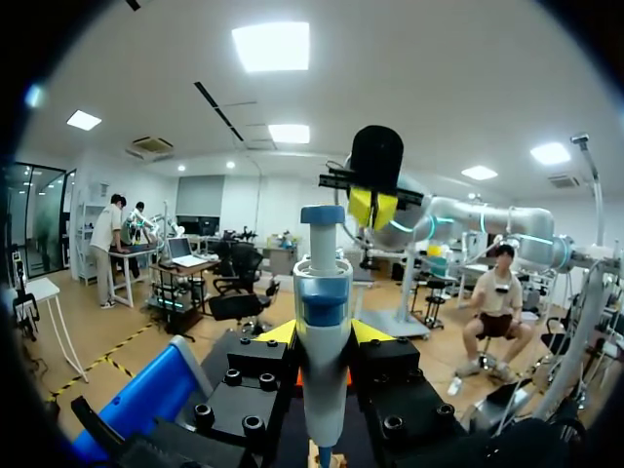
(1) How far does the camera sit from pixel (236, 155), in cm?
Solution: 355
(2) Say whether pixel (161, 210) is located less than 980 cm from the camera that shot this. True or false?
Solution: True.
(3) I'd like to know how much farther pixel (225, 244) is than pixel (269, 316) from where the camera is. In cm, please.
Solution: 176
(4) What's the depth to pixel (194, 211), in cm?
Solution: 502
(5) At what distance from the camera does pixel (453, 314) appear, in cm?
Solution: 285
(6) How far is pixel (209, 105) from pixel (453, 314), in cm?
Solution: 473
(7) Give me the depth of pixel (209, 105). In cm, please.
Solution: 184
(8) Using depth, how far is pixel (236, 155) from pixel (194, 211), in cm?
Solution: 256
